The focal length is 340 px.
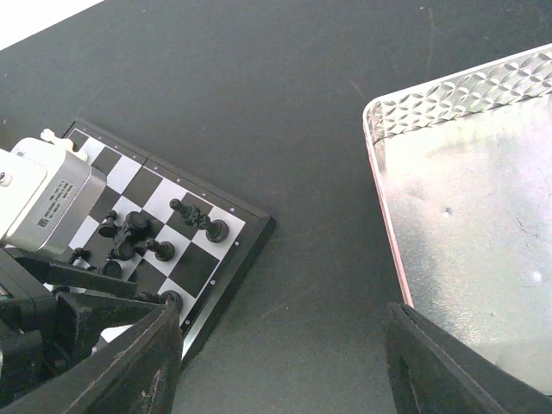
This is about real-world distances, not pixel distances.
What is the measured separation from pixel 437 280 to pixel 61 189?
203 mm

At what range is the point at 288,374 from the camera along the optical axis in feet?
0.69

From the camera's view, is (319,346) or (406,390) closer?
(406,390)

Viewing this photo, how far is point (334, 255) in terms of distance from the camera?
0.23m

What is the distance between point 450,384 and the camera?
0.199 feet

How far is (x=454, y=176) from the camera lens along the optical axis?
0.719 feet

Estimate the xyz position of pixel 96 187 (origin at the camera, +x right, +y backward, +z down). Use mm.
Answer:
(-82, -156, -9)

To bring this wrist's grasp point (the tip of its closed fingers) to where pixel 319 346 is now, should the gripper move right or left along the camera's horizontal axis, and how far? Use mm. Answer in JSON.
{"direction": "right", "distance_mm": 27}

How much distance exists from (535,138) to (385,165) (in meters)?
0.09

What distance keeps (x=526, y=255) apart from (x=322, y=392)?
141 millimetres

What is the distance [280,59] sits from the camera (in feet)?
1.06

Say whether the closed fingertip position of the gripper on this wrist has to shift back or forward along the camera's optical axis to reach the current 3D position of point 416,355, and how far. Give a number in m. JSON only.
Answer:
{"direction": "back", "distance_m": 0.021}

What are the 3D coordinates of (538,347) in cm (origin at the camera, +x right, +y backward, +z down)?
(13.7, -17.2, 7.2)

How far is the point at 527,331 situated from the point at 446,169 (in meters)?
0.10

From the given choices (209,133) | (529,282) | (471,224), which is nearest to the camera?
(529,282)

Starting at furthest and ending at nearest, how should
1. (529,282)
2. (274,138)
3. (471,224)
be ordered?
(274,138) > (471,224) > (529,282)

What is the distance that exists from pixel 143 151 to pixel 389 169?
0.724 ft

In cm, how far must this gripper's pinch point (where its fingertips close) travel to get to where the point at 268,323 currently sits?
13.9

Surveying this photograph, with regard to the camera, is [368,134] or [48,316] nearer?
[48,316]

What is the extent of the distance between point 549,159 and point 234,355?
23.6cm

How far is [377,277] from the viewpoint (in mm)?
215

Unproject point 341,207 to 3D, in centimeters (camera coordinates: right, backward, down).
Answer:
(5.0, -24.2, 0.0)

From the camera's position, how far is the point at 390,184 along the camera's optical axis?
0.762ft

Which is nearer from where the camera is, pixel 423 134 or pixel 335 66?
pixel 423 134

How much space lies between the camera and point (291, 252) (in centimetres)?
24.1

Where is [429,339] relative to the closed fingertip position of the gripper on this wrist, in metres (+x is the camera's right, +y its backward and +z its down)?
(0.030, 0.026, -0.006)

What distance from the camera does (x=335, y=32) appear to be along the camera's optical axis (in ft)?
1.02
